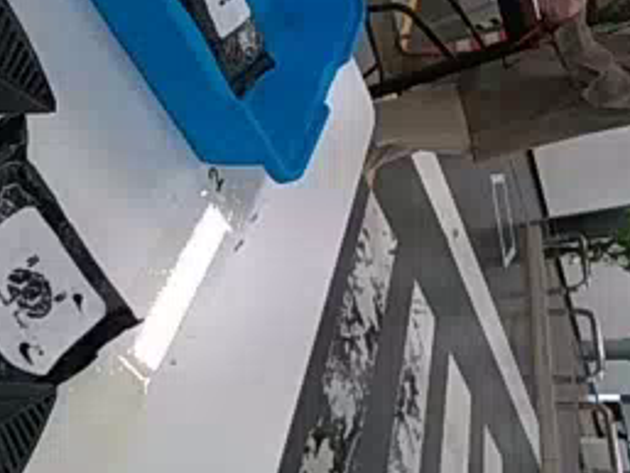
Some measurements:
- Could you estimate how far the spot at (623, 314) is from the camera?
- 939.3 cm, roughly.
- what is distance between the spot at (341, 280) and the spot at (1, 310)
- It comes to 221.6 cm.
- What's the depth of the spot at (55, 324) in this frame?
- 23.1 cm, roughly.
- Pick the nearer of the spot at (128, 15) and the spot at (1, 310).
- The nearer one is the spot at (1, 310).
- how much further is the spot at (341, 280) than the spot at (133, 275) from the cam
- 208.0 cm.
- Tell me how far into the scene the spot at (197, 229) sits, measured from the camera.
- It's 39.0 cm away.
